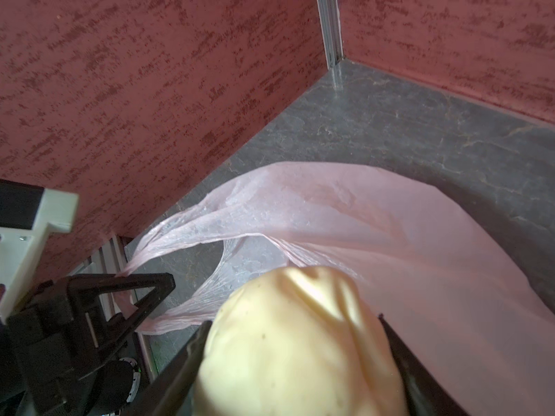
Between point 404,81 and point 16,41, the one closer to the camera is point 16,41.
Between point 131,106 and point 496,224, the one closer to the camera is point 496,224.
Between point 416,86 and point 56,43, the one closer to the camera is point 56,43.
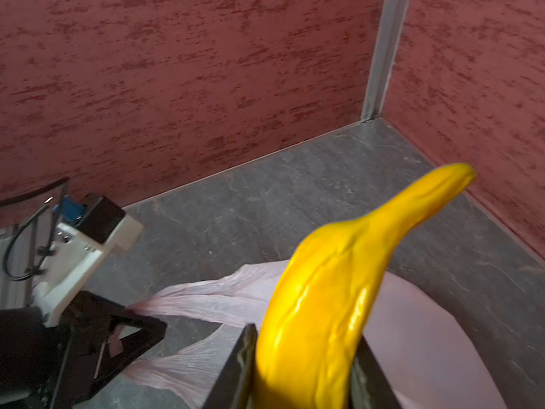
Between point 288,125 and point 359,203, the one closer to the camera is point 359,203.
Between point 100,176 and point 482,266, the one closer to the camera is point 482,266.
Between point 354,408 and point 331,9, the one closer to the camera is point 354,408.
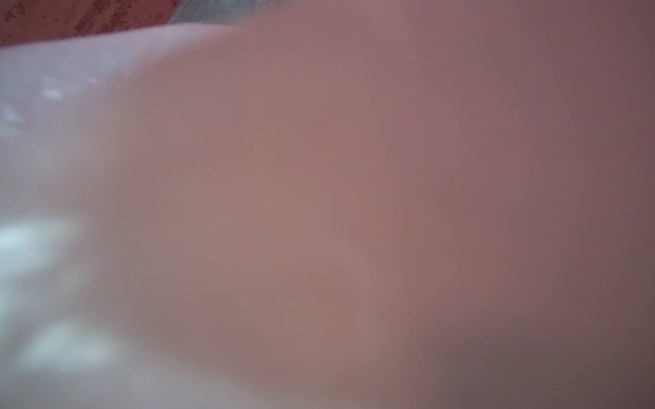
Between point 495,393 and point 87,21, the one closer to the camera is point 495,393.
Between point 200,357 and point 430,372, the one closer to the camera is point 430,372.
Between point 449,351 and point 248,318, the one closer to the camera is point 449,351.
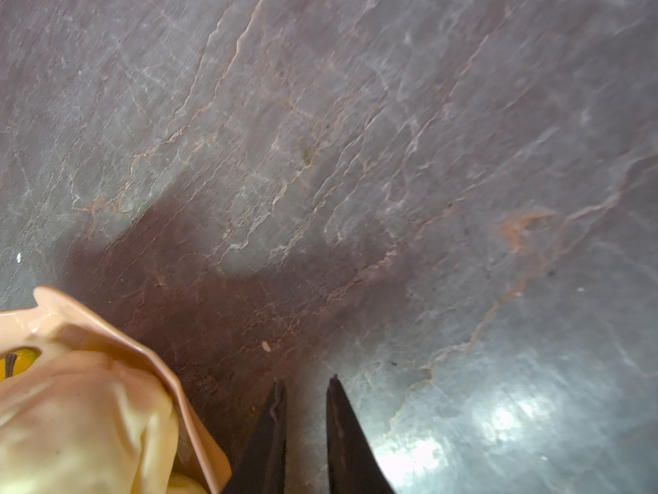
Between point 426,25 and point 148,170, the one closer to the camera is point 426,25.
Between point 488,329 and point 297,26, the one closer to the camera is point 488,329.
